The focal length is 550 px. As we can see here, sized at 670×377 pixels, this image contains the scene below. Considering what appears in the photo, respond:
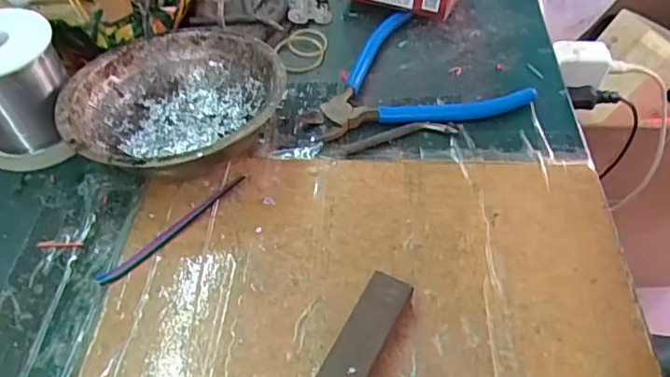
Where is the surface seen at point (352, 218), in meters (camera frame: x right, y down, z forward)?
(0.009, 0.017, 0.302)

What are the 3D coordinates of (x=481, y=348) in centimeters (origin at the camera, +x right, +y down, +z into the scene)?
(6.7, 7.3, 25.1)

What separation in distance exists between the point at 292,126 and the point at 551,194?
161 millimetres

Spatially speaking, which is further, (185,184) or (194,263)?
(185,184)

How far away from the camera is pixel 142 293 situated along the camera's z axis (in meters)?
0.274

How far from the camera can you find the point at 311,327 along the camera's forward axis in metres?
0.260

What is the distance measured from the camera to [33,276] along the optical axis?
287 mm

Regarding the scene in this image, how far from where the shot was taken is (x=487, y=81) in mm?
375

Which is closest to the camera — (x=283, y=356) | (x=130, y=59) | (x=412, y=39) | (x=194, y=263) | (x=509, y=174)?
(x=283, y=356)

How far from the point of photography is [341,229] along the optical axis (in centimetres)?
29.7

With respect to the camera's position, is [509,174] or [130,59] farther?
[130,59]

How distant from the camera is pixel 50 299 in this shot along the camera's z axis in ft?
0.915

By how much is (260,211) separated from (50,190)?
129 millimetres

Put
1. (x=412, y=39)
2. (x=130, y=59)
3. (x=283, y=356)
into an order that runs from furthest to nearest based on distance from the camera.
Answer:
(x=412, y=39)
(x=130, y=59)
(x=283, y=356)

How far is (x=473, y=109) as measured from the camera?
13.63 inches

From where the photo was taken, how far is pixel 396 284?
25.7cm

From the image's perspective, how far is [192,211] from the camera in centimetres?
30.6

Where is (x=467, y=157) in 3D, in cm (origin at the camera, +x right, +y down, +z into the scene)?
(8.0, -1.9, 33.1)

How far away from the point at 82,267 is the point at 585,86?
41.5 cm

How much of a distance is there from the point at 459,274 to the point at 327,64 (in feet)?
0.620

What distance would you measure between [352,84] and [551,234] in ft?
0.516

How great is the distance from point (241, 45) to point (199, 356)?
197mm

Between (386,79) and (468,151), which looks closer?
(468,151)
